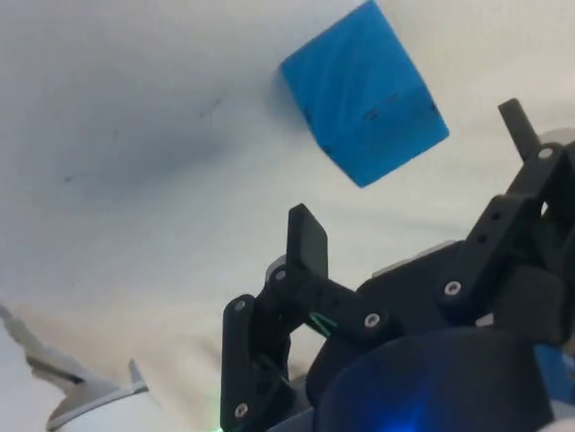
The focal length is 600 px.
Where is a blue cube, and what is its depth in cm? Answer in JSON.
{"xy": [362, 91], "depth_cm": 24.6}
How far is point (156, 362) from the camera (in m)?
0.444
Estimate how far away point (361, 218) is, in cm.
42.2
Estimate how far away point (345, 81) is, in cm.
25.0
